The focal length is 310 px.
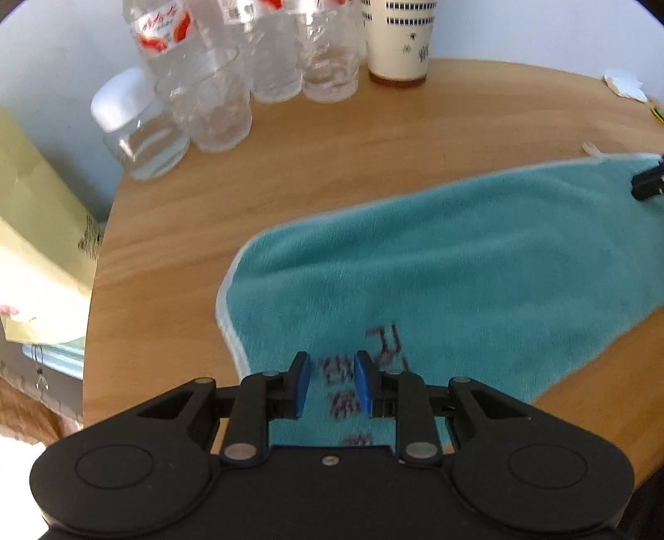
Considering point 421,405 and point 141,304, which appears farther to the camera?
point 141,304

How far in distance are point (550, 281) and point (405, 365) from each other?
0.11 metres

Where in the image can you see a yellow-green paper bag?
[37, 233]

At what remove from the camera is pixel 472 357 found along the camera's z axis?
156 millimetres

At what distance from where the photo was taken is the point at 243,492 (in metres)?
0.05

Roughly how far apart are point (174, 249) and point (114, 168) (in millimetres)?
291

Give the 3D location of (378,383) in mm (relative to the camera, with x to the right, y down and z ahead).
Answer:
(16, 35, 100)

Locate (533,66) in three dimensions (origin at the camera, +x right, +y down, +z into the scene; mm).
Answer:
(294, -309, 296)

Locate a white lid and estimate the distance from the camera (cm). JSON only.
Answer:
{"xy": [123, 98], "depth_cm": 18.5}

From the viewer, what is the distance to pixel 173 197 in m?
0.25

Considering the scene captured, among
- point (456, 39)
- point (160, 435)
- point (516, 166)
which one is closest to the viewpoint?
point (160, 435)

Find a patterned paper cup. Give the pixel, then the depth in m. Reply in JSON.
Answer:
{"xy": [399, 42], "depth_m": 0.226}

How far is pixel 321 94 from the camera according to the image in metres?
0.27

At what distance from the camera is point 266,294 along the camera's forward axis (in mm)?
188

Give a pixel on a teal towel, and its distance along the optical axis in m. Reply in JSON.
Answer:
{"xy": [436, 266], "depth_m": 0.182}

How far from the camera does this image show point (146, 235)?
0.766 ft

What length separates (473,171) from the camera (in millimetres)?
216

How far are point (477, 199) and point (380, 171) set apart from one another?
7.6cm

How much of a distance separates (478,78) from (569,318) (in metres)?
0.30

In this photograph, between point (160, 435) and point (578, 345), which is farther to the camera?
point (578, 345)

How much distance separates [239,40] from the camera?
0.22m

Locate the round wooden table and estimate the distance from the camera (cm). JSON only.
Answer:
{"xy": [311, 158], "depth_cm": 24.3}
